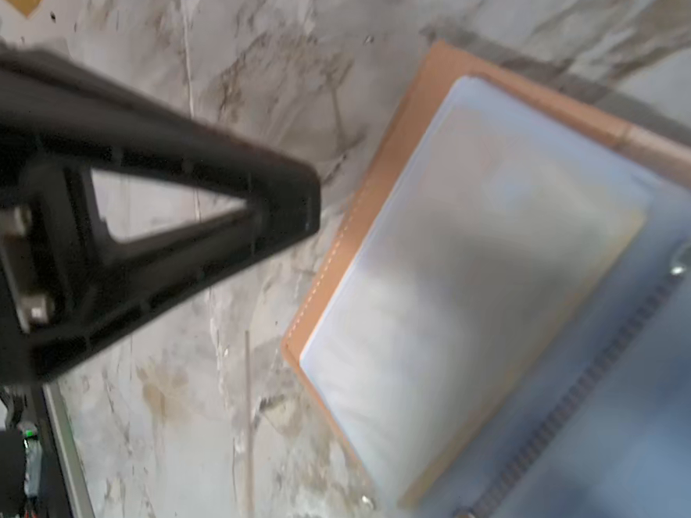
Q: Please tell me the depth of pixel (x=559, y=280) as seen from the camera.
[1] 5.9 cm
[2] 12.4 cm
A: 2
Q: Measure the straight-line distance from pixel (x=15, y=277) to pixel (x=359, y=210).
[1] 10.2 cm
[2] 22.5 cm
A: 1
Q: Please report the distance between the lens and pixel (x=15, y=277).
[1] 5.4 cm
[2] 10.4 cm
[3] 19.9 cm
[4] 37.9 cm
A: 2
Q: What's the camera's distance to pixel (x=442, y=280)?
[1] 27.5 cm
[2] 14.4 cm
A: 2
Q: How long would a straight line from pixel (x=559, y=280) to pixel (x=134, y=265) be?
[1] 40.4 cm
[2] 4.9 cm
[3] 20.0 cm
[4] 9.9 cm
A: 4
Q: Q: distance between pixel (x=189, y=265) and pixel (x=442, y=280)?
[1] 6.6 cm
[2] 10.1 cm
[3] 4.3 cm
A: 1
